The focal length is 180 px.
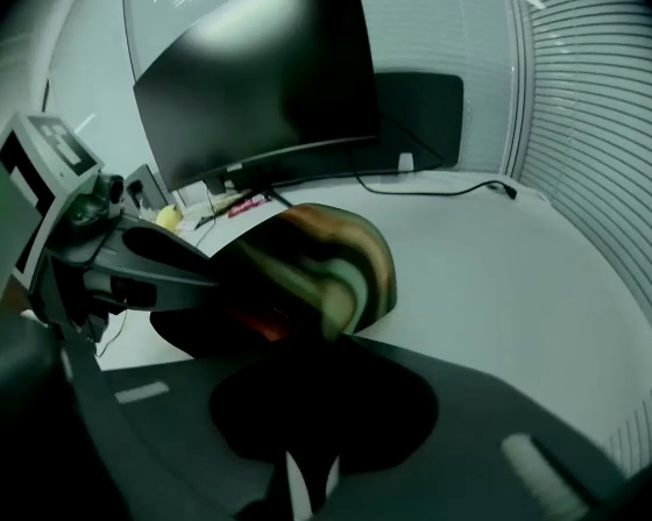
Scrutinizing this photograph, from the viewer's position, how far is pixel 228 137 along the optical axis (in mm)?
291

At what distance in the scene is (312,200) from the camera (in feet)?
1.238

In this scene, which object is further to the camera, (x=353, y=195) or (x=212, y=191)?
(x=212, y=191)

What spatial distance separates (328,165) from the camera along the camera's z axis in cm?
43.7

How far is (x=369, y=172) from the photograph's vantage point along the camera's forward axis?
42.8cm

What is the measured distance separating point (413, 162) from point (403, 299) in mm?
389

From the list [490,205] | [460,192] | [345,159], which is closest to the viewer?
[490,205]

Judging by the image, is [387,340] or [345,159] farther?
[345,159]

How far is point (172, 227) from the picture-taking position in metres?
0.415

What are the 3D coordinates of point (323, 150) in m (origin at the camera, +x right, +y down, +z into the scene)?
(-0.007, -0.198, 0.284)

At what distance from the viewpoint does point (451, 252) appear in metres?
0.190

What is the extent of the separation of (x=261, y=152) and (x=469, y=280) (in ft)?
1.307

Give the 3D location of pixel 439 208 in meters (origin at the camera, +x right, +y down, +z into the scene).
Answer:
(0.198, -0.090, 0.265)

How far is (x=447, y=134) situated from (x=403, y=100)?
5.27 inches

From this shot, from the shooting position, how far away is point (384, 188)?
36.0 cm

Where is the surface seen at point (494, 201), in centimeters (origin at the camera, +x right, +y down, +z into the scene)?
(32.7, -11.2, 24.9)

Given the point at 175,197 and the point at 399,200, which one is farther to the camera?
the point at 175,197

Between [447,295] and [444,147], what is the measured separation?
1.307 ft

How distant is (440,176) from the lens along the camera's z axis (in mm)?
370

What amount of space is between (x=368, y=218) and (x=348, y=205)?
0.064 metres

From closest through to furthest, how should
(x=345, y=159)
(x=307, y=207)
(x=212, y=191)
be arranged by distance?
(x=307, y=207) → (x=345, y=159) → (x=212, y=191)

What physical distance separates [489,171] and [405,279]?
20.05 inches

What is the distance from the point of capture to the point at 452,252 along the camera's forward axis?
18.9 centimetres
